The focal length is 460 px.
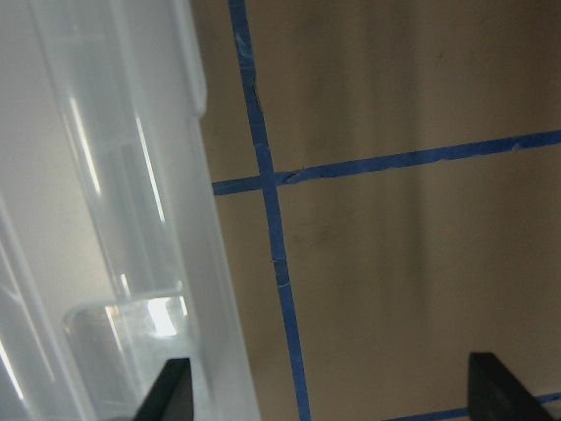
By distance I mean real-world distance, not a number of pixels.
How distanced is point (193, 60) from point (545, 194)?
266mm

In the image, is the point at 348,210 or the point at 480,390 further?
the point at 348,210

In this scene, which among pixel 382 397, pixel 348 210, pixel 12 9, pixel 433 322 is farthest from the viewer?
pixel 382 397

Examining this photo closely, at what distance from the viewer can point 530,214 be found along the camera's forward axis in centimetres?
33.4

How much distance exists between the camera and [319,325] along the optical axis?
1.193 ft

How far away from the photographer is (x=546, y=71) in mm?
296

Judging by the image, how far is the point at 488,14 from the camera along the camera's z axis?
282 mm

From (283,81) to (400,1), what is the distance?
0.285ft

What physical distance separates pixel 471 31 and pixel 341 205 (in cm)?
14.1

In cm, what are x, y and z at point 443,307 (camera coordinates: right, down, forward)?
(13.0, 7.7, 36.2)

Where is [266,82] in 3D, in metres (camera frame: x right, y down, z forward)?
(-0.009, -0.082, 0.293)

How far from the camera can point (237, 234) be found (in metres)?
0.331

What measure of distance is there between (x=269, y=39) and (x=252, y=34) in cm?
1.1

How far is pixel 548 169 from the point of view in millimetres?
321

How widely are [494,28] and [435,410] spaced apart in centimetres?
31.6

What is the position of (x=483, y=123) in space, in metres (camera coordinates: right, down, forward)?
(0.139, -0.060, 0.307)

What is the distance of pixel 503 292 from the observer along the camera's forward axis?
1.178ft

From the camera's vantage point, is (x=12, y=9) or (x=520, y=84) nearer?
(x=12, y=9)

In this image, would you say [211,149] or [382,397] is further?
[382,397]

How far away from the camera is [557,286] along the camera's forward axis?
1.177 feet

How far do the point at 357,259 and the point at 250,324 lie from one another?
0.098 metres

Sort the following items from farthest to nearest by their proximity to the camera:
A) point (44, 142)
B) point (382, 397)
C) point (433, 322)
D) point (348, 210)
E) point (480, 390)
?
point (382, 397) → point (433, 322) → point (348, 210) → point (44, 142) → point (480, 390)

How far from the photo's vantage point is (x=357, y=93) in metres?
0.297
